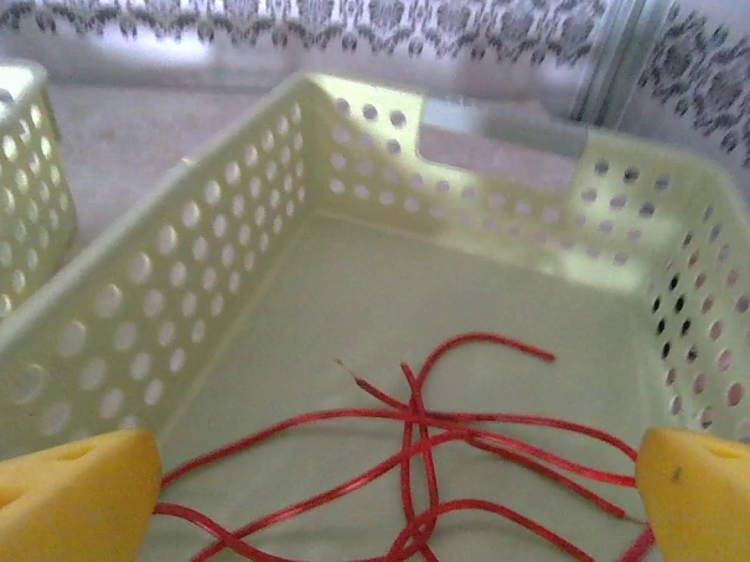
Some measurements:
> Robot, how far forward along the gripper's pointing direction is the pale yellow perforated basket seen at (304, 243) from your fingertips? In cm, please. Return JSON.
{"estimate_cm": 17.9}
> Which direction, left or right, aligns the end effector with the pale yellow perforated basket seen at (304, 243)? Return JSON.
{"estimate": "left"}
